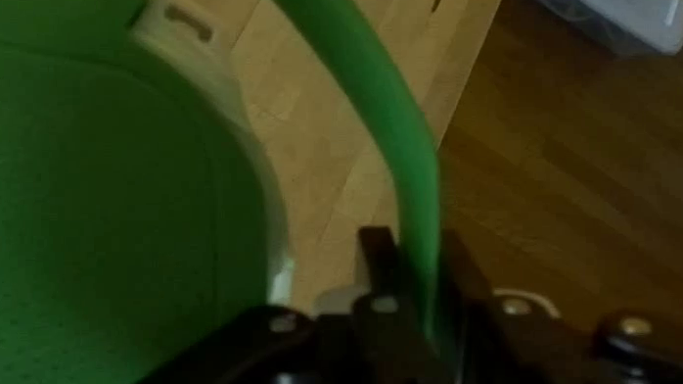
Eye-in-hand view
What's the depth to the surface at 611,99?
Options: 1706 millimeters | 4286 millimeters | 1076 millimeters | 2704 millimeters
1706 millimeters
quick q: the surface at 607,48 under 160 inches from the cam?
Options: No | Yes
Yes
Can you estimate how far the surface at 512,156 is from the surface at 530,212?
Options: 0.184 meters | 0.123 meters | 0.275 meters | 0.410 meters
0.123 meters
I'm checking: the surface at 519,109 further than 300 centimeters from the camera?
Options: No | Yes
No
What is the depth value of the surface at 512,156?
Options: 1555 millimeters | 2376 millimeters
1555 millimeters
